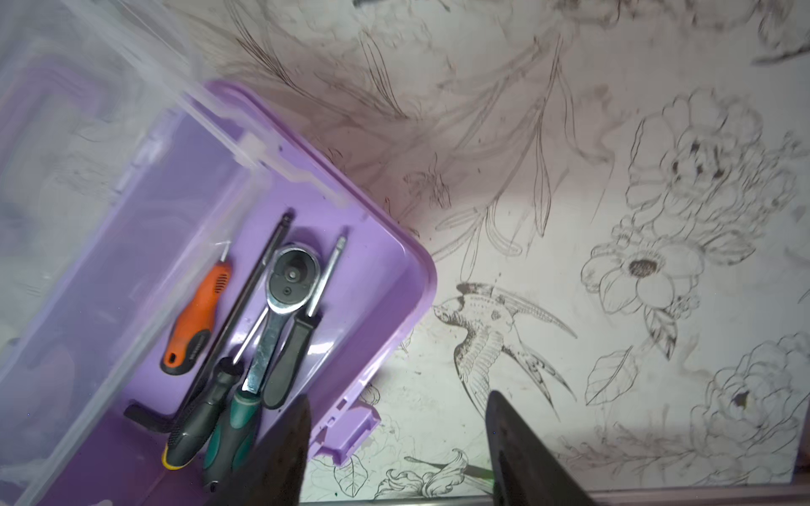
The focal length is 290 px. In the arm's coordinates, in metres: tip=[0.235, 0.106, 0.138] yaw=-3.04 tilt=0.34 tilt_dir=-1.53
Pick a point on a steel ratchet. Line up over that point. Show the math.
Steel ratchet: pixel (285, 285)
Going straight down, the gripper lands at: (397, 332)
Gap right in the picture ≈ -0.079 m
Gap up in the picture ≈ 0.011 m
Picture right, in the arm's axes = (cos(yaw), sin(yaw)) = (cos(-3.04), sin(-3.04)) = (-0.995, -0.101)
Picture up, in the arm's axes = (-sin(yaw), cos(yaw)) = (0.101, -0.995)
Move = gap right × picture right + gap up × picture up = -0.079 × (-0.995, -0.101) + 0.011 × (0.101, -0.995) = (0.080, -0.003) m
Target = tip + move = (0.235, 0.106) + (0.080, -0.003) = (0.315, 0.103) m
Distance to move = √(0.080² + (-0.003)²) = 0.080 m
Lined up before moving (within 0.02 m)? 0.080 ≥ 0.02, so no
